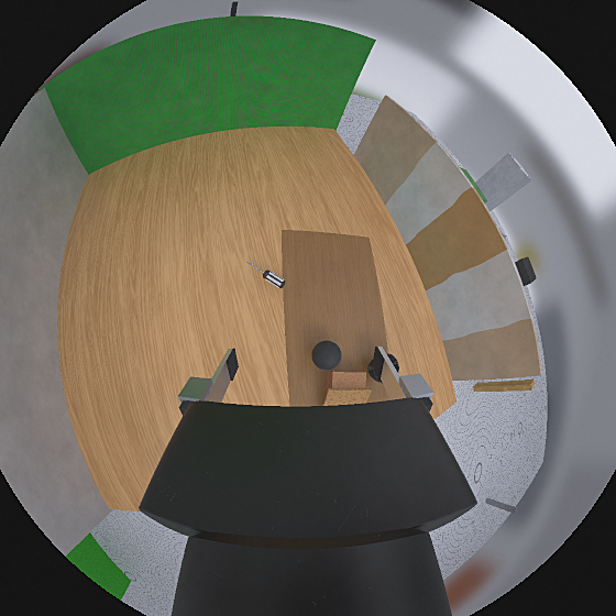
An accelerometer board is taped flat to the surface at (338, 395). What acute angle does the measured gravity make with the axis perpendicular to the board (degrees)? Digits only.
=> 33
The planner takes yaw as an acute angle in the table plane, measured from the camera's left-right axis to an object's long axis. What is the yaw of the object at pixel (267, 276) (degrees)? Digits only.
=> 30
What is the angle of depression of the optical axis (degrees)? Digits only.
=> 70
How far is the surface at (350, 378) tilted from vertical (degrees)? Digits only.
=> 90
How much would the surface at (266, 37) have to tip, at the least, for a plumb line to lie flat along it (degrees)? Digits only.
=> 0
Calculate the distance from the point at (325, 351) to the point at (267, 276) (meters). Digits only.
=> 0.184
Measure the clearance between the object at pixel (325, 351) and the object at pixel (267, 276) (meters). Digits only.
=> 0.132
